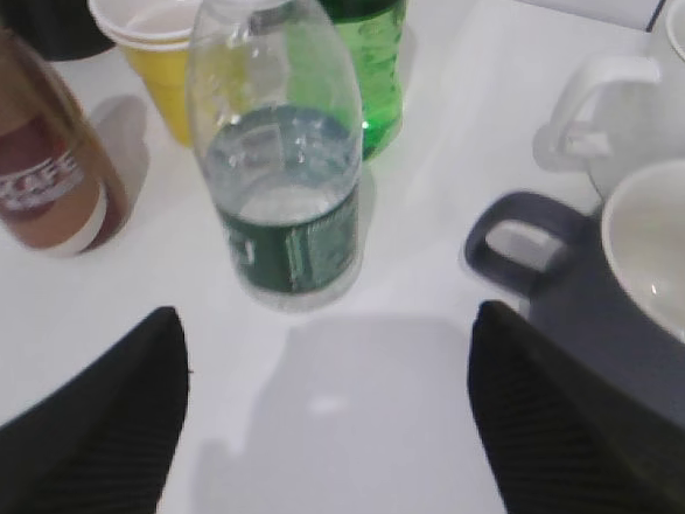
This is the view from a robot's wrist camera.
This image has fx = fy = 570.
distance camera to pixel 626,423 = 76mm
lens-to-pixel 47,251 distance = 268mm
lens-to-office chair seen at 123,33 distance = Not in the image
